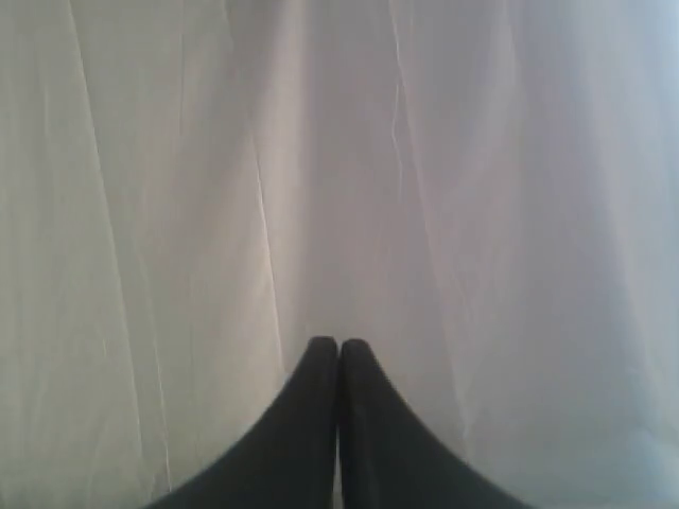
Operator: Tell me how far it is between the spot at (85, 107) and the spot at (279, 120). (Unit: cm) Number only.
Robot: 17.7
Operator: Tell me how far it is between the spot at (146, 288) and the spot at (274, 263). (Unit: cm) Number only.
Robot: 12.0
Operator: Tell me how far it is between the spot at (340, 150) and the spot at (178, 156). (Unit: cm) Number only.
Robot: 14.8
